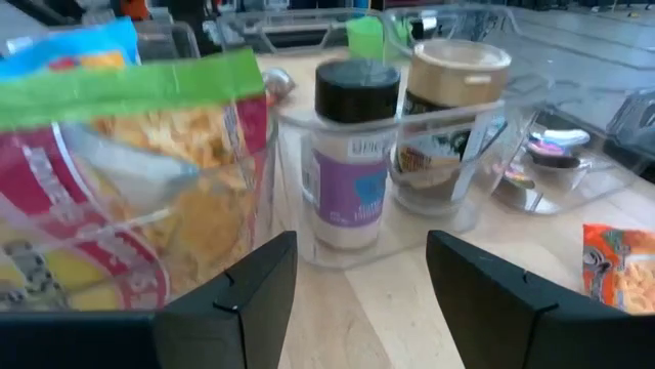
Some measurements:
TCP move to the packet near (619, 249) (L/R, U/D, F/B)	6.0 inches to the right / 1.6 inches down / 2.5 inches forward
